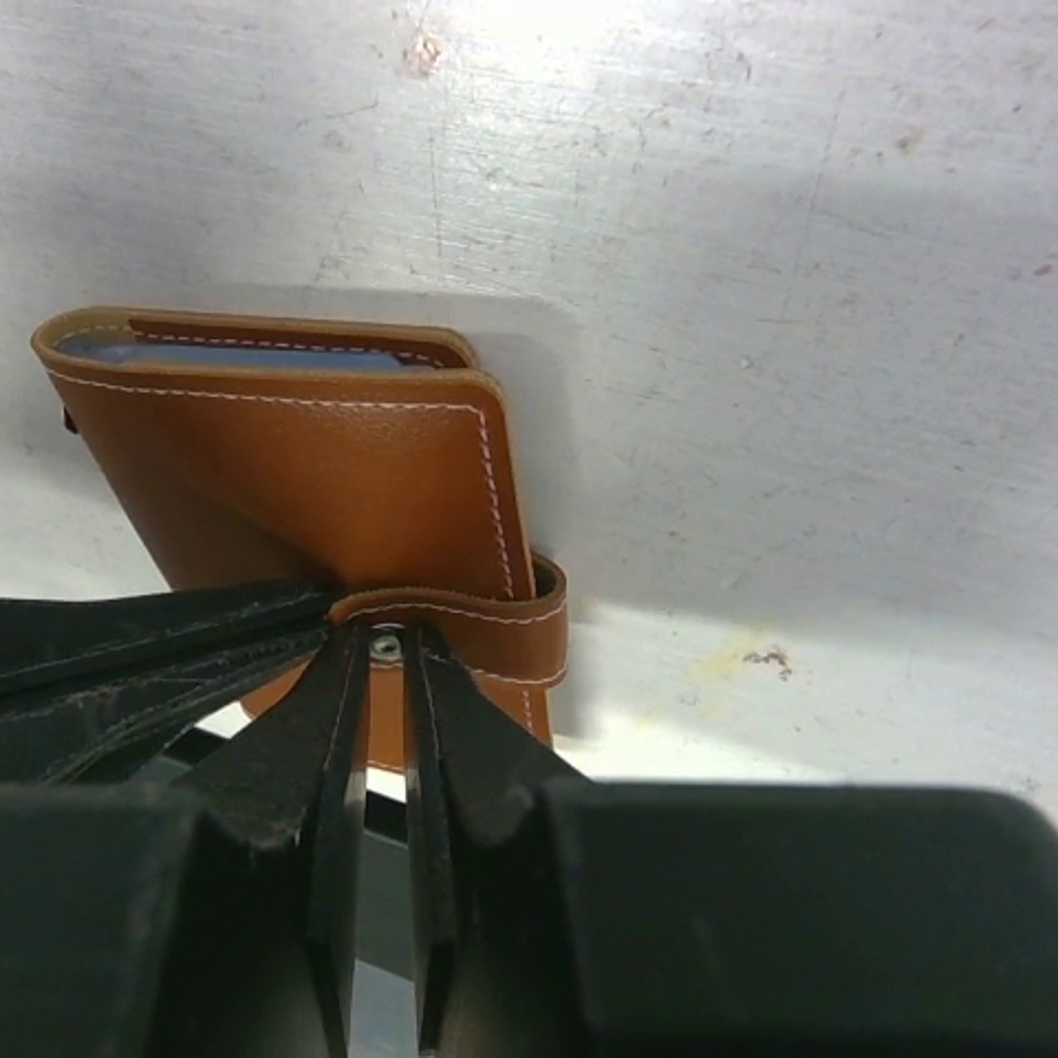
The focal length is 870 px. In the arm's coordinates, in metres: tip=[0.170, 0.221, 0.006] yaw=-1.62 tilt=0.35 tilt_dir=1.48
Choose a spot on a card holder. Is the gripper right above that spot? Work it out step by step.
Card holder: at (331, 452)
Going straight down, the gripper lands at: (418, 564)
Offset right in the image ≈ -0.009 m
Offset up in the image ≈ 0.038 m
Image right, in the arm's axes = (cos(yaw), sin(yaw)) = (cos(-1.62), sin(-1.62)) = (-0.049, -0.999)
Image up, in the arm's axes = (-sin(yaw), cos(yaw)) = (0.999, -0.049)
Move = offset right × image right + offset up × image up = -0.009 × (-0.049, -0.999) + 0.038 × (0.999, -0.049) = (0.038, 0.007) m
New position = tip + move = (0.170, 0.221) + (0.038, 0.007) = (0.208, 0.228) m
Length of the move = √(0.038² + 0.007²) = 0.039 m
Lined up (within 0.02 m)? 0.039 ≥ 0.02, so no
